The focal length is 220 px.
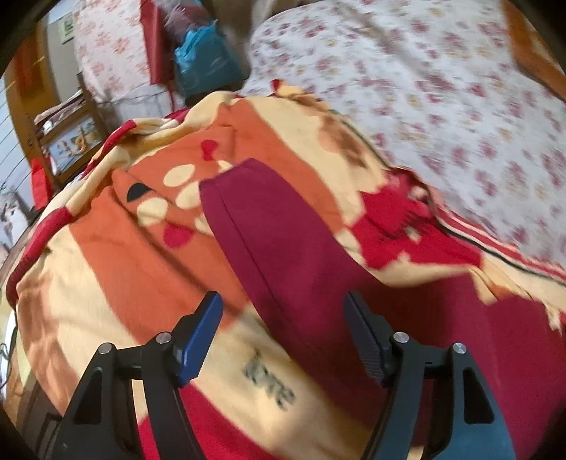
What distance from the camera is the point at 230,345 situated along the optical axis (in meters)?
0.152

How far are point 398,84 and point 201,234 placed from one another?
1.192 feet

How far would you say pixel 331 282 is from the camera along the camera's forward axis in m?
0.192

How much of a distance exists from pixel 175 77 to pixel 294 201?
0.674 meters

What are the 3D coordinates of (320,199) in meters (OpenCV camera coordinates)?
(0.040, -0.040, 0.228)

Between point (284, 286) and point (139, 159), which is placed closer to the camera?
point (284, 286)

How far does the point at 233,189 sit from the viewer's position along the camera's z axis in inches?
7.19

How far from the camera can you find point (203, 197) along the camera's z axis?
0.175 m

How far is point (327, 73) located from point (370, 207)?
277 millimetres

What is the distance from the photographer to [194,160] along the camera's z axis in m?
0.212

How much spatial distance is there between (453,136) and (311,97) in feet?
0.797

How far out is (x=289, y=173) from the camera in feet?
0.741

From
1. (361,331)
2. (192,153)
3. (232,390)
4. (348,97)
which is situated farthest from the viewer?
(348,97)

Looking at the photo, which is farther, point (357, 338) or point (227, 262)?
point (227, 262)

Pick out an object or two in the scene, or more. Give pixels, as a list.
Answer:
- wooden shelf [68,137]

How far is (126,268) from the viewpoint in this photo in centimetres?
14.0

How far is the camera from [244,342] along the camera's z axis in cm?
15.6

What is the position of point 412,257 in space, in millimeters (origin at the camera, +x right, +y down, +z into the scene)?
(158, 24, 232)
